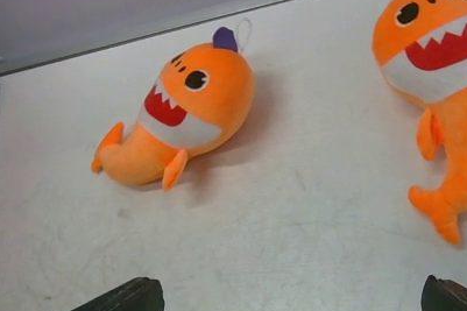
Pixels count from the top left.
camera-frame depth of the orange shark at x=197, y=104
~17.3 in
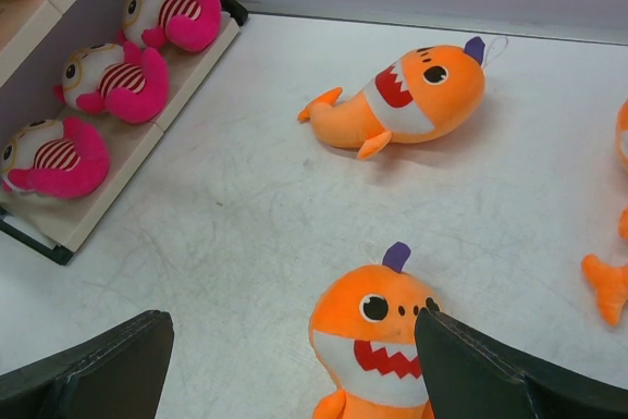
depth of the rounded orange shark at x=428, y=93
~17.1 in
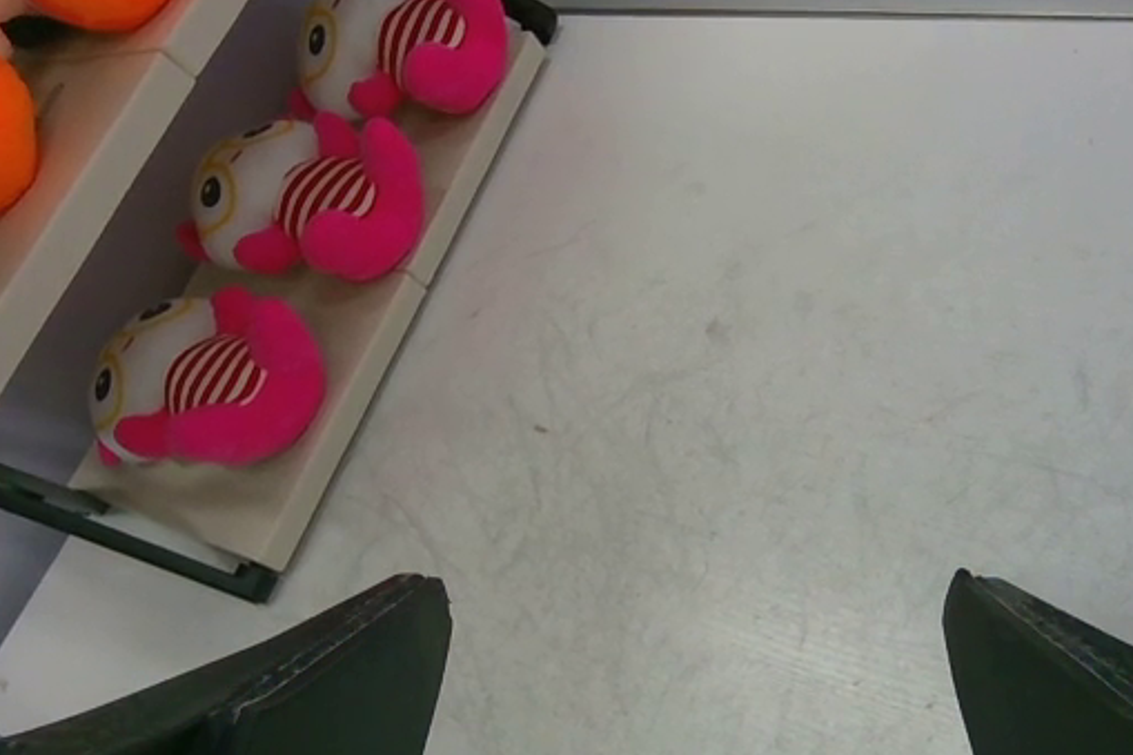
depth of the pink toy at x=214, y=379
~22.2 in
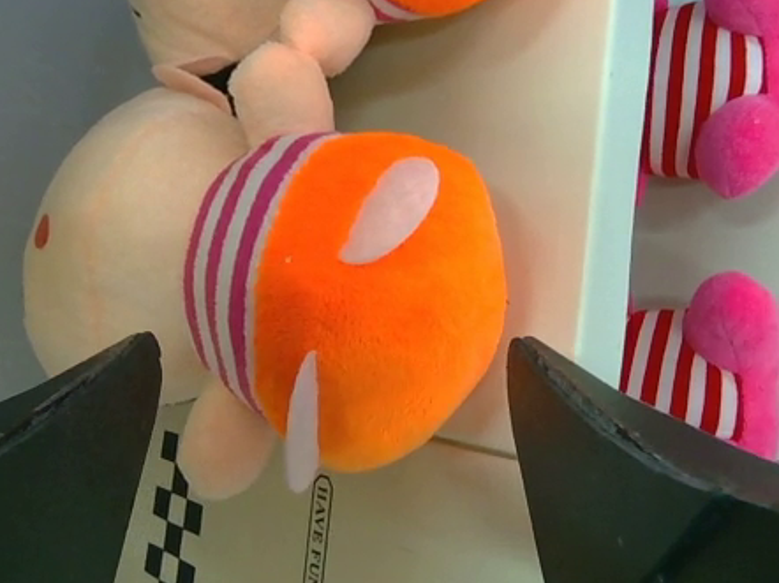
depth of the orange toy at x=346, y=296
~5.8 in
